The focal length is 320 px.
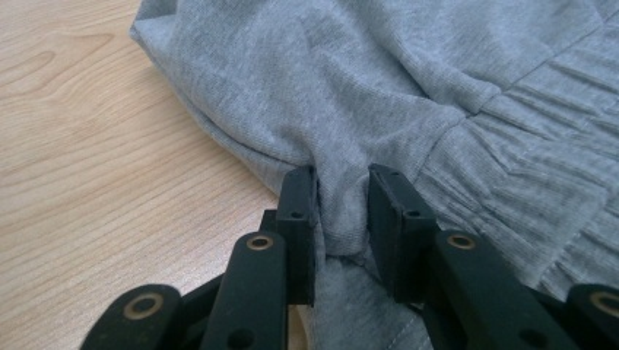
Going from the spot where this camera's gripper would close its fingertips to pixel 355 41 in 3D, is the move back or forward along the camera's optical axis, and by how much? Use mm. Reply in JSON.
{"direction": "forward", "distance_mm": 29}

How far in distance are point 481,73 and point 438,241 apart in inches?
4.63

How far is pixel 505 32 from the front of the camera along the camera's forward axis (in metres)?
0.165

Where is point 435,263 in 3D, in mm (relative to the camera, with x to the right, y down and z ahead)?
(27, 19, 68)

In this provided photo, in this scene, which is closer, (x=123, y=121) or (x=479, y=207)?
(x=479, y=207)

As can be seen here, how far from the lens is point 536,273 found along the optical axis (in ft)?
0.315

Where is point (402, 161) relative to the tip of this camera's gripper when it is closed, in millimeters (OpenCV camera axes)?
(25, -13, 4)

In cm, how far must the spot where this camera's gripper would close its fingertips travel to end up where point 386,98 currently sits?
4.5

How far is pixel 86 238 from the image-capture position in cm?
10.8

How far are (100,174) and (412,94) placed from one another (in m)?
0.133

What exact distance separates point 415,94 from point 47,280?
0.156 metres

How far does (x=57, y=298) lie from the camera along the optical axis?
9.9 cm

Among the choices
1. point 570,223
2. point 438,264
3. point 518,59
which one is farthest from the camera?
point 518,59

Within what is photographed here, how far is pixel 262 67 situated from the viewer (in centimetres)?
11.4

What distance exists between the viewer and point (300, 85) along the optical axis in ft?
0.373

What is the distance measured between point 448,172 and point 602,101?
91 mm

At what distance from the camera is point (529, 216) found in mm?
103

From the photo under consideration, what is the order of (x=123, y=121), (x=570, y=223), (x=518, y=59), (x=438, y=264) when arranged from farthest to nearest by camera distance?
(x=518, y=59) > (x=123, y=121) > (x=570, y=223) > (x=438, y=264)

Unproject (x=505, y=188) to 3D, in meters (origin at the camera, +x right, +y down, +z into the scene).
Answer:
(0.068, 0.005, 0.110)

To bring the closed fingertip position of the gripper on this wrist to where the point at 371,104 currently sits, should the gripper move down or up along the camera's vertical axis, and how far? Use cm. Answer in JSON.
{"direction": "up", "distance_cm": 3.5}

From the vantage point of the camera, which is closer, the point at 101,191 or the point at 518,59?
the point at 101,191

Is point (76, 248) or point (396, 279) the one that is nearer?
point (396, 279)

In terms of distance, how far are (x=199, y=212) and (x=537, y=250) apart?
0.373 feet

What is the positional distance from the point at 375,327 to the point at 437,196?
51mm

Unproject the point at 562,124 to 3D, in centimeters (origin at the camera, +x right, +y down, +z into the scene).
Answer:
(11.0, -2.2, 13.7)

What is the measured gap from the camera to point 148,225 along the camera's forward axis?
0.112 metres

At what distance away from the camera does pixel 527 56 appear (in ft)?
0.525
